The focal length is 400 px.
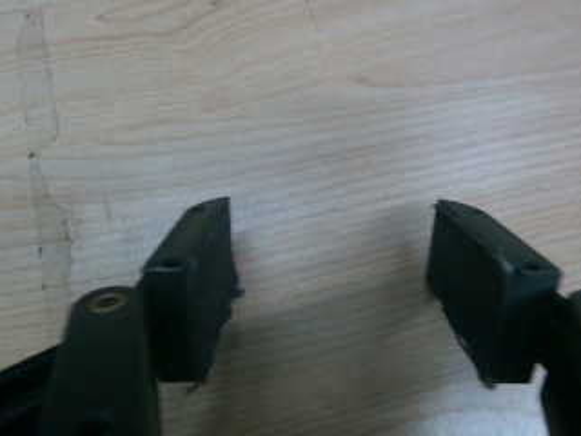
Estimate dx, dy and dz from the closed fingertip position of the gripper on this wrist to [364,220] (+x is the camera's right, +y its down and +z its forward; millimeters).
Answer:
(10, -1, 2)

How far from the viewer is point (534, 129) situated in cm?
12.2

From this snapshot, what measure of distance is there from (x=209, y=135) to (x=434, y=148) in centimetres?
6.9

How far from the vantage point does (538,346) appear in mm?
69

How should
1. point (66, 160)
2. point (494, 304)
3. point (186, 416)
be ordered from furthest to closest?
point (66, 160) → point (186, 416) → point (494, 304)

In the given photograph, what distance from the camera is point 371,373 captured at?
101mm

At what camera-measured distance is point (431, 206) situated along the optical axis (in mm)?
115

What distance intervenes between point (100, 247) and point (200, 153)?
0.040m

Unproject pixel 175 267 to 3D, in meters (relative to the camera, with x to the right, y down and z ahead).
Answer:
(-0.020, 0.009, 0.070)

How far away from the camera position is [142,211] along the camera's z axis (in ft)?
0.378

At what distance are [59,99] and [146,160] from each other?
0.124 ft

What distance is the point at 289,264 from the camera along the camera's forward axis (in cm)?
11.0

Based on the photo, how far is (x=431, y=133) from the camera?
12.2 cm

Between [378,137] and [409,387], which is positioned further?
[378,137]

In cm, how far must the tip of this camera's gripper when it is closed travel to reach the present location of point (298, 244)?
1.1

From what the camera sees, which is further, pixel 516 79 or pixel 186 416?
pixel 516 79

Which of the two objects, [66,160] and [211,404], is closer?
[211,404]

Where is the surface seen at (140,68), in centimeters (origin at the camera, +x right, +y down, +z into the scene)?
(-4.9, -4.9, 13.0)

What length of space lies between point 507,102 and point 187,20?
4.32 inches

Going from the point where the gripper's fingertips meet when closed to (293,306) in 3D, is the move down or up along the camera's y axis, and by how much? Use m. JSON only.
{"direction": "down", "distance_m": 0.022}

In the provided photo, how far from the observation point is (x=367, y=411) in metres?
0.099

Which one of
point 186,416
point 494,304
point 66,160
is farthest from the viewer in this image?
point 66,160

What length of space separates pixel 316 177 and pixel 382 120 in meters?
0.028

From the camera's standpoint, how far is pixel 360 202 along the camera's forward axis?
0.378 feet

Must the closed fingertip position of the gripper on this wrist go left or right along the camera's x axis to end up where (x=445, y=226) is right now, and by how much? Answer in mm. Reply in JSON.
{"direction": "right", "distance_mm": 22}

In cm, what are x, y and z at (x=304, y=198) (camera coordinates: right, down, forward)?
(0.4, -0.6, 11.6)

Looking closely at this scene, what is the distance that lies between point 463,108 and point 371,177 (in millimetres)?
39
